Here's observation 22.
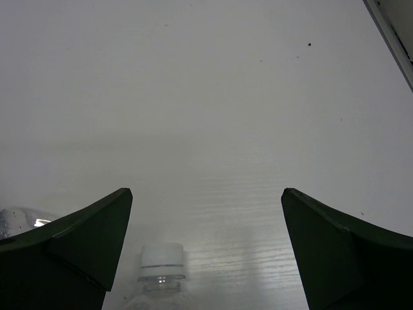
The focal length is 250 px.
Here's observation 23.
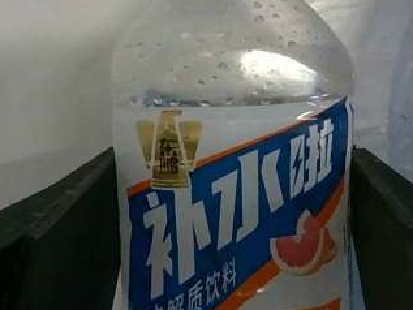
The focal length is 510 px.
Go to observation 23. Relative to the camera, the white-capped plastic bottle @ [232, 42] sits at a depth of 121 mm.
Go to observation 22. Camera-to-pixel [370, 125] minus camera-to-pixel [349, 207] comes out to 41 mm.
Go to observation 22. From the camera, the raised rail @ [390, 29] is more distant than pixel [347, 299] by 265 mm.
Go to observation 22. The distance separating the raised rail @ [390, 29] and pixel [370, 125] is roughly 179 mm.
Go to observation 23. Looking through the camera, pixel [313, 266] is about 127 mm away.
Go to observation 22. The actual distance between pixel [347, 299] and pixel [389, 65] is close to 331 mm.
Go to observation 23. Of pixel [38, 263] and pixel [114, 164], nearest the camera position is pixel [38, 263].
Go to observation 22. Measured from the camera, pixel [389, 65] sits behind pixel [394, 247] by 246 mm.
